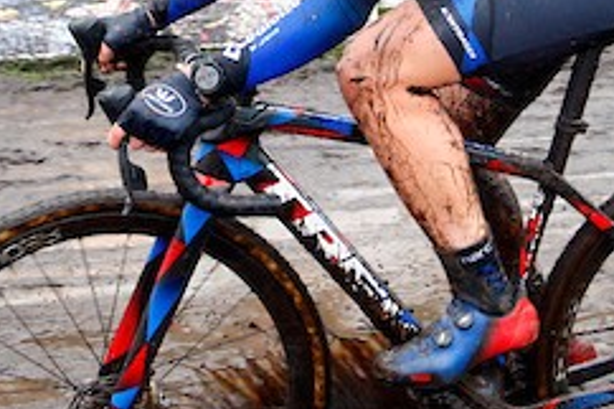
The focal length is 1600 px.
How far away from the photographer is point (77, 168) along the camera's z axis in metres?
7.77

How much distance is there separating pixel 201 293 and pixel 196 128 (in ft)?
1.95

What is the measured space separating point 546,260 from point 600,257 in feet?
7.66

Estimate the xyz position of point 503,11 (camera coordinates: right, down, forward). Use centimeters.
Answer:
(45, -44, 360)

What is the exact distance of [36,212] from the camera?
3.54 m

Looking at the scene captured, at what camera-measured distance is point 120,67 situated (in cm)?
391

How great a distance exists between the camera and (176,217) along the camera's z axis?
12.0ft

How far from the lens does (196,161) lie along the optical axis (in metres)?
3.68

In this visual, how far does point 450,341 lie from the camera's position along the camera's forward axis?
3721 millimetres

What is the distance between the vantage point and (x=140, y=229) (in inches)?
145

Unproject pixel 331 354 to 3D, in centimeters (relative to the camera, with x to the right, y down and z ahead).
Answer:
(6, 36, 395)

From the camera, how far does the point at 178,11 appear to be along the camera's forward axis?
3944mm

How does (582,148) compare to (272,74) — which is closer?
(272,74)

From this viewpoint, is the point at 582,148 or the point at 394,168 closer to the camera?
the point at 394,168

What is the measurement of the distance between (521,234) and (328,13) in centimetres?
90

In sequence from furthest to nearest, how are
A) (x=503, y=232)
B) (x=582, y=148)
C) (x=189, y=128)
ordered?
(x=582, y=148) > (x=503, y=232) > (x=189, y=128)

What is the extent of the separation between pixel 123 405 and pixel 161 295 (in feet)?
0.86

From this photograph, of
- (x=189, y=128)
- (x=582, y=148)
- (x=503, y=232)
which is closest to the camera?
(x=189, y=128)

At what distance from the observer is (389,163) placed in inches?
143

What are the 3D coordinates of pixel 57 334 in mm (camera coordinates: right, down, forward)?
(-812, 418, 5298)

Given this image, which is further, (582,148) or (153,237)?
(582,148)

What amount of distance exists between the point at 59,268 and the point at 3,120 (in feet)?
15.6

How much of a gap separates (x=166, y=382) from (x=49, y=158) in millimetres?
4203
